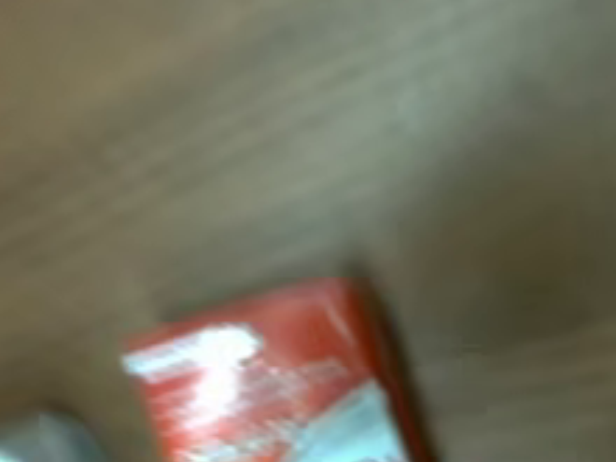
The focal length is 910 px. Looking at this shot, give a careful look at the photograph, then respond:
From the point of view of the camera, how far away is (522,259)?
0.912 feet

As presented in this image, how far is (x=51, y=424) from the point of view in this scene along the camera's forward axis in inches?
11.61

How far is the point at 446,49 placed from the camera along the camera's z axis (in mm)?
276

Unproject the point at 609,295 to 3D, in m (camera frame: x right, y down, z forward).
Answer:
(0.093, 0.020, 0.274)

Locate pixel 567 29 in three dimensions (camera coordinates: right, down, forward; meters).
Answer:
(0.078, -0.061, 0.268)

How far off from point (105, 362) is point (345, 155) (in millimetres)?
107

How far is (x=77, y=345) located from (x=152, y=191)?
2.31 inches

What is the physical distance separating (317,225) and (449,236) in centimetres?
4.2

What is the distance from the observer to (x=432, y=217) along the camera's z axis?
0.925 feet

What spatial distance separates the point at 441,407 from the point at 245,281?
2.95 inches

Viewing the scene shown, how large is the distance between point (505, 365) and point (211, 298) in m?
0.10

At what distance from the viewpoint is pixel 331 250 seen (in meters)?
0.29

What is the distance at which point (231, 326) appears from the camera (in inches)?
10.52

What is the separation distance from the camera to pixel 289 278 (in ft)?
0.96

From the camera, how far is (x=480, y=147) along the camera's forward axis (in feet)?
0.91

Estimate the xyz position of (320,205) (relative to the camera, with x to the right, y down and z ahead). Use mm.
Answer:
(5, -8, 289)

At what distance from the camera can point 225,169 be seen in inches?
11.56
